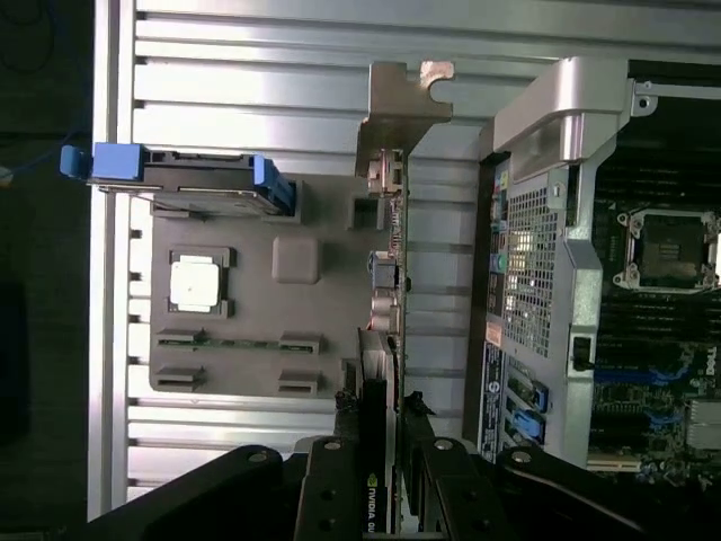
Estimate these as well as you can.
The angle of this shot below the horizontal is 88°.
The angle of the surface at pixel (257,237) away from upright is 89°.
